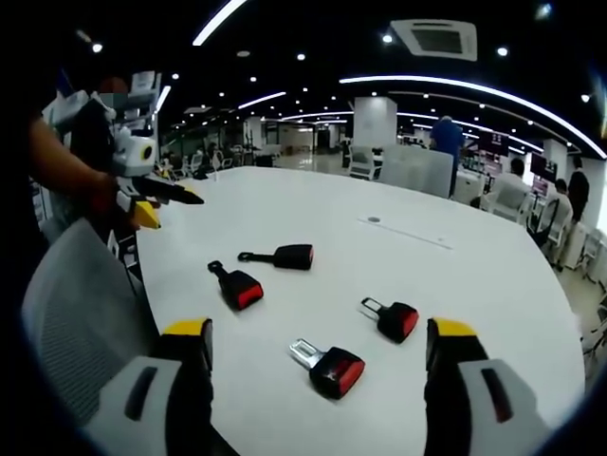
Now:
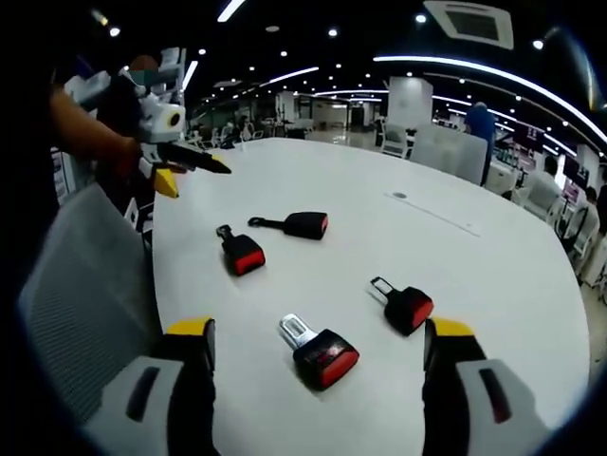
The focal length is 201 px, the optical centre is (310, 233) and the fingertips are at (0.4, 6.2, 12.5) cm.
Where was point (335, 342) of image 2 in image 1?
[344, 356]
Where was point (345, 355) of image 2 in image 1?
[354, 365]
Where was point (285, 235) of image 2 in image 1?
[276, 267]
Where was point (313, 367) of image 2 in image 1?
[330, 379]
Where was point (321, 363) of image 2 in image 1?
[337, 374]
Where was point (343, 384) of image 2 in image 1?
[354, 392]
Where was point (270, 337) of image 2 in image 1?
[283, 361]
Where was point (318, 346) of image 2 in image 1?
[329, 362]
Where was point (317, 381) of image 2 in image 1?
[334, 391]
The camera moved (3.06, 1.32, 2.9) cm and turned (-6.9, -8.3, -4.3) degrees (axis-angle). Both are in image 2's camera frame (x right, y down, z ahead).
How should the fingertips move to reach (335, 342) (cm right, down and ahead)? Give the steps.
Same point in image 1: (344, 356)
Lens distortion: noticeable, but triangulation still works here
With the camera's turn undone = (344, 356) rotated by (6.9, 8.3, 4.3) degrees = (363, 331)
Disparity in x = 363 - 335 = 28 px
Pixels from centre = 363 - 310 = 53 px
Depth = (focal length * move right - pixels from centre * move ahead) / disparity = (201 * 3.06 - 53 * 2.9) / 28 = (615.06 - 153.7) / 28 = 461.36 / 28 = 16.5 cm
Right of the camera ≈ 2.3 cm
Down from the camera ≈ 10.1 cm
Offset = (right, down, depth) - fingertips = (2.3, 10.1, 16.5) - (0.4, 6.2, 12.5) = (1.9, 3.9, 4.0) cm
If I closed now, would that point be between the fingertips? no
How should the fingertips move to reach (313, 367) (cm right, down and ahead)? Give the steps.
Same point in image 1: (330, 379)
Lens distortion: noticeable, but triangulation still works here
With the camera's turn undone = (330, 379) rotated by (6.9, 8.3, 4.3) degrees = (348, 349)
Disparity in x = 348 - 313 = 35 px
Pixels from centre = 348 - 310 = 38 px
Depth = (focal length * move right - pixels from centre * move ahead) / disparity = (201 * 3.06 - 38 * 2.9) / 35 = (615.06 - 110.2) / 35 = 504.86 / 35 = 14.4 cm
Right of the camera ≈ 0.3 cm
Down from the camera ≈ 11.5 cm
Offset = (right, down, depth) - fingertips = (0.3, 11.5, 14.4) - (0.4, 6.2, 12.5) = (-0.1, 5.3, 1.9) cm
If I closed now, would that point be between the fingertips? no
